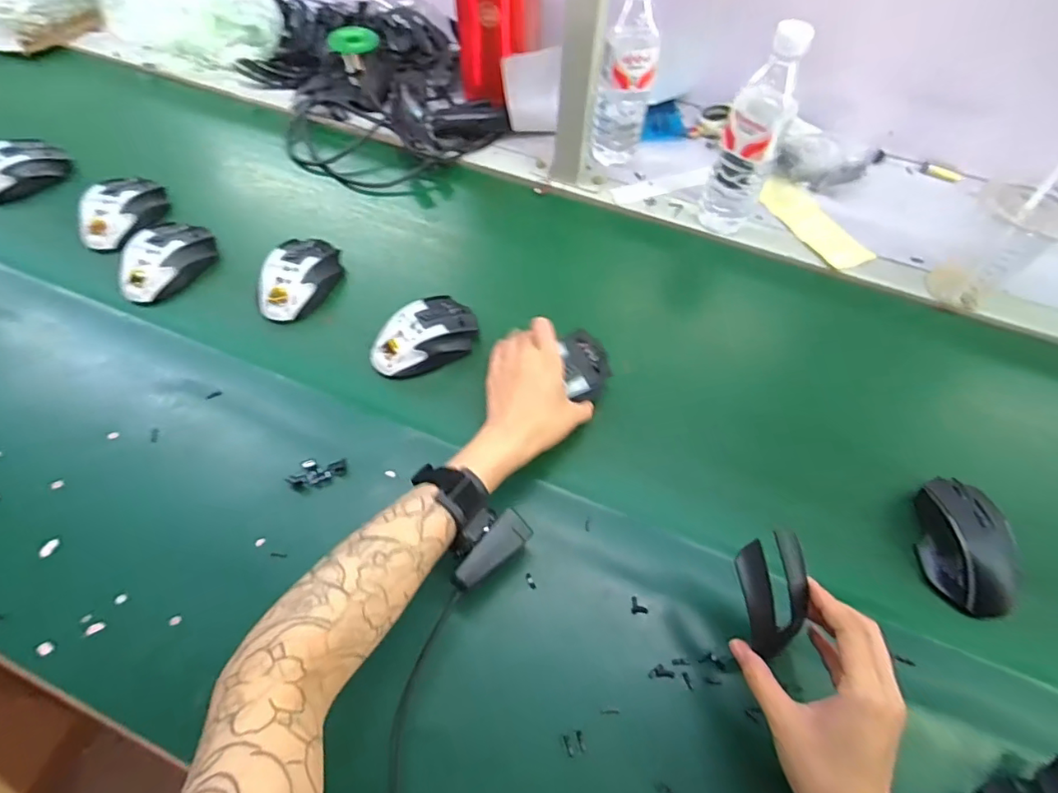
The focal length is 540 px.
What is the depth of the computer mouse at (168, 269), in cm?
62.0
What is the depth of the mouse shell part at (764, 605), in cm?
36.8
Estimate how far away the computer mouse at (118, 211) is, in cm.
66.2
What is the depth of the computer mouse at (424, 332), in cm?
57.7
